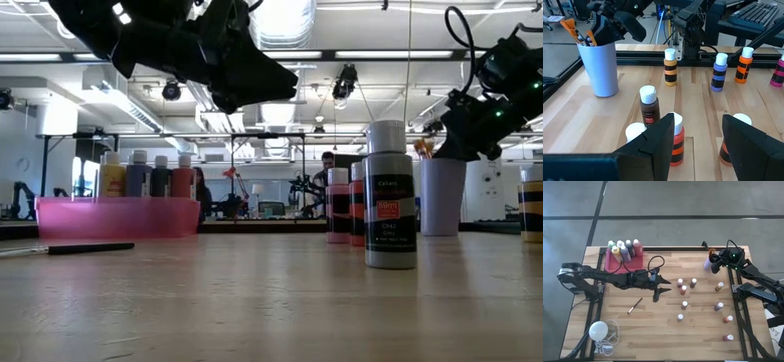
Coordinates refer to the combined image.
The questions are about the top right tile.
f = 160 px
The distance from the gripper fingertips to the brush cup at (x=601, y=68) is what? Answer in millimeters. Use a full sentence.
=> The brush cup at (x=601, y=68) lies roughly 321 millimetres from the fingertips.
